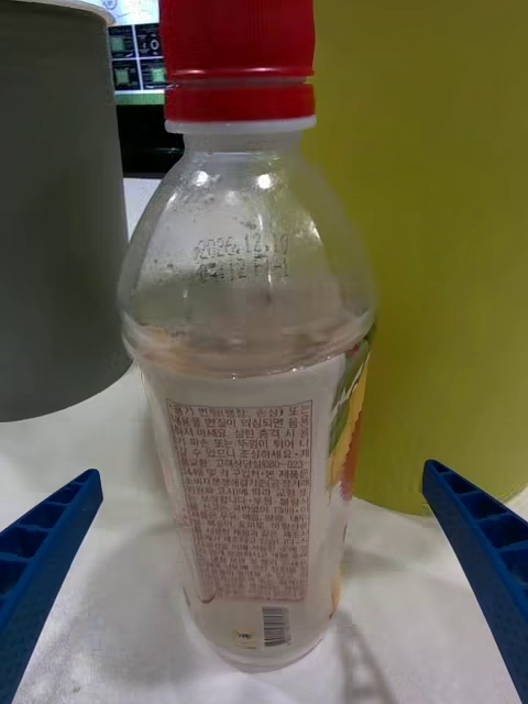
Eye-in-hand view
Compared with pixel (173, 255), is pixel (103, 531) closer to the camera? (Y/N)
N.

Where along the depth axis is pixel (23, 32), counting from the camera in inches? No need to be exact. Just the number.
8

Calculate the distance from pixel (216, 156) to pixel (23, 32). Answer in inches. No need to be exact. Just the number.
7

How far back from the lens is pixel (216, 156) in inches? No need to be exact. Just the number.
3

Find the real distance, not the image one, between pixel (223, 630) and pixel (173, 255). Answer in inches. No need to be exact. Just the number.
5

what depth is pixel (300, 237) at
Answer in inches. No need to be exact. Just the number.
3

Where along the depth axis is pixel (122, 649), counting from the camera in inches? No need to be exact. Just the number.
7

